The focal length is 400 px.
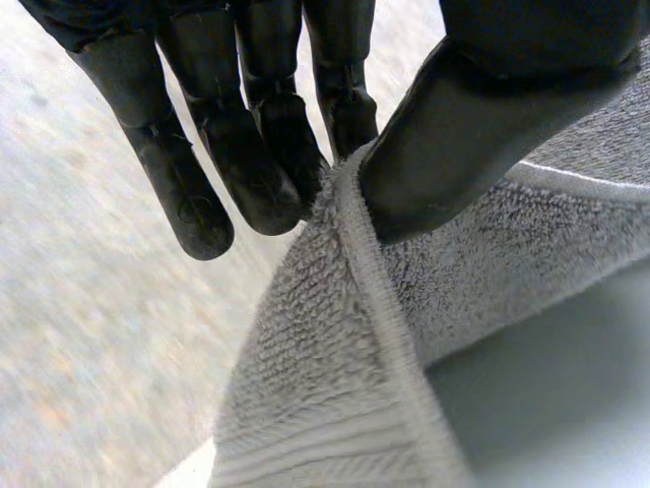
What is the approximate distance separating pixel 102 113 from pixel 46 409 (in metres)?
0.373

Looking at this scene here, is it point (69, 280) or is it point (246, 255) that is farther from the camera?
point (246, 255)

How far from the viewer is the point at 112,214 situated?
0.514m

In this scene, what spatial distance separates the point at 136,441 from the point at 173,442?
4.3cm

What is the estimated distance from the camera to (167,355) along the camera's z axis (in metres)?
0.516

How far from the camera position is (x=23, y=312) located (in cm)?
45.6

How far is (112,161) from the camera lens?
0.525 metres

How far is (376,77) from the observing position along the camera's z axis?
75.4cm

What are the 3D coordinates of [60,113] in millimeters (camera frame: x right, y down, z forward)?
(-340, -172, 506)

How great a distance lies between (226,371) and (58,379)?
0.646 feet

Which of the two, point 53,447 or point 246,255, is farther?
point 246,255

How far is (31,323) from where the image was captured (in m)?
0.458

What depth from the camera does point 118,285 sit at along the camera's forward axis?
50.4 cm

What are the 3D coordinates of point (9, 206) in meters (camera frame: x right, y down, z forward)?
(-0.373, -0.048, 0.466)

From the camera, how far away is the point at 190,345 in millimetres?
532

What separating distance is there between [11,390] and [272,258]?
0.346 m

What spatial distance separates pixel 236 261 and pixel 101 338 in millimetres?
195

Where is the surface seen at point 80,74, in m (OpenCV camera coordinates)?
(-0.326, -0.229, 0.524)

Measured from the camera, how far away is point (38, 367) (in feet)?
1.490

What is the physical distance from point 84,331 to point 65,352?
2.9cm

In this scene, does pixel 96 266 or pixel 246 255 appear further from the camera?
pixel 246 255
